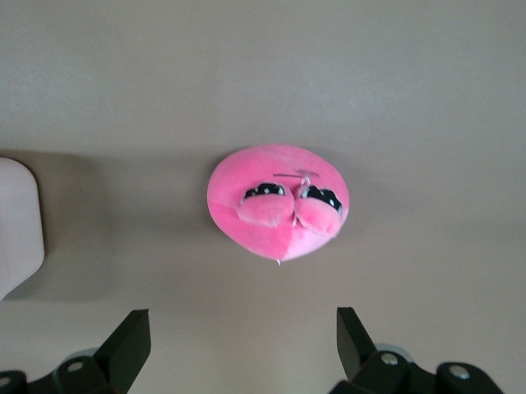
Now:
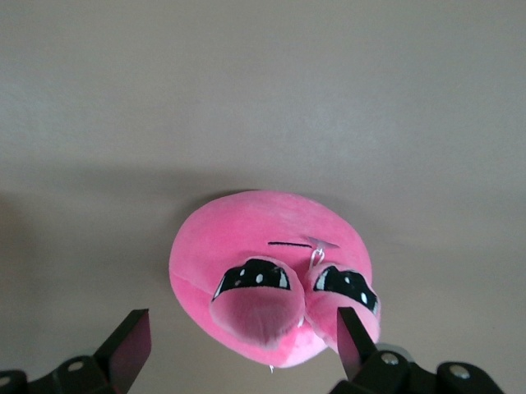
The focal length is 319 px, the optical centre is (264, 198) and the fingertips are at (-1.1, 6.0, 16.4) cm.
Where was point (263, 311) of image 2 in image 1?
[268, 206]
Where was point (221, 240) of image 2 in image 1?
[242, 174]
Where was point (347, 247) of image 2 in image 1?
[328, 179]
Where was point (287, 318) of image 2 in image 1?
[283, 209]
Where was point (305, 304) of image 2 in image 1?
[294, 204]
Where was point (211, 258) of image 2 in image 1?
[236, 187]
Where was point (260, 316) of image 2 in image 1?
[267, 209]
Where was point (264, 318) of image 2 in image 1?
[269, 209]
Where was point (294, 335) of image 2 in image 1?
[290, 231]
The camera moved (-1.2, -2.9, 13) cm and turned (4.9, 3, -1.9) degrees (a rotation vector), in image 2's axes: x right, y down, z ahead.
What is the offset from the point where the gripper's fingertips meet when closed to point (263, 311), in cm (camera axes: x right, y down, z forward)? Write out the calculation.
In image 1: (268, 206)
Lens distortion: small
Without the rotation = (268, 206) rotated by (-4.9, -3, 1.9) degrees = (251, 233)
Disparity in y = 233 - 311 = -78 px
Pixels from centre = 233 - 198 = 35 px
Depth = (focal length * move down - pixels from centre * move ahead) / disparity = (319 * (-2.9) - 35 * 13) / (-78) = (-925.1 - 455) / (-78) = -1380.1 / (-78) = 17.7 cm
Right of the camera = (x - centre x) * depth / focal length = (263 - 264) * 17.7 / 319 = -0.1 cm
Down from the camera = (y - centre y) * depth / focal length = (311 - 198) * 17.7 / 319 = 6.3 cm
From the fingertips = (right, down, depth) - fingertips = (-0.1, 6.3, 17.7) - (-1.1, 6.0, 16.4) = (1.0, 0.3, 1.3) cm
Between the fingers? maybe
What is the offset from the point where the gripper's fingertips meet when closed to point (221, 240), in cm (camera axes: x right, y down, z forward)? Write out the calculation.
In image 1: (242, 174)
Lens distortion: small
Without the rotation = (242, 174) rotated by (-4.9, -3, 1.9) degrees = (226, 200)
Disparity in y = 200 - 240 = -40 px
Pixels from centre = 200 - 198 = 2 px
Depth = (focal length * move down - pixels from centre * move ahead) / disparity = (319 * (-2.9) - 2 * 13) / (-40) = (-925.1 - 26) / (-40) = -951.1 / (-40) = 23.8 cm
Right of the camera = (x - centre x) * depth / focal length = (221 - 264) * 23.8 / 319 = -3.2 cm
Down from the camera = (y - centre y) * depth / focal length = (240 - 198) * 23.8 / 319 = 3.1 cm
From the fingertips = (right, down, depth) - fingertips = (-3.2, 3.1, 23.8) - (-1.1, 6.0, 16.4) = (-2.1, -2.9, 7.4) cm
Between the fingers? no
